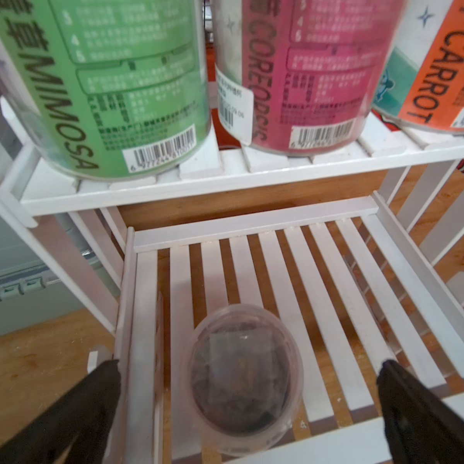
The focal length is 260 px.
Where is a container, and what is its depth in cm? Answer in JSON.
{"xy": [301, 55], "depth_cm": 9.6}
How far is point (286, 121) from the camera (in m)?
0.113
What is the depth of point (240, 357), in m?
0.149
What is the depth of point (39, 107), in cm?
9.1
